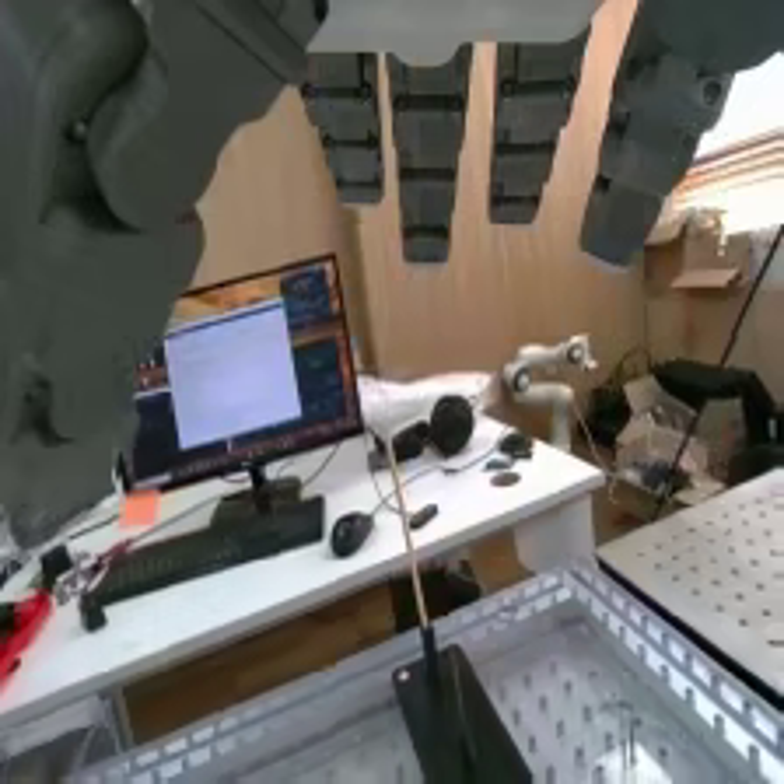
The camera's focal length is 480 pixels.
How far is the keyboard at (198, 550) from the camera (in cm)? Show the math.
Actual size ≈ 43.0 cm
Edges: (102, 579), (323, 513)
Size in the image = √((323 - 102)² + (579 - 513)²) = 231 px
Depth = focal length × actual size / size in the image = 480 × 43.0 / 231 = 89.4 cm
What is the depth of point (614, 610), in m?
0.465
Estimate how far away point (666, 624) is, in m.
0.433
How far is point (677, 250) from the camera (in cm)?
301.0
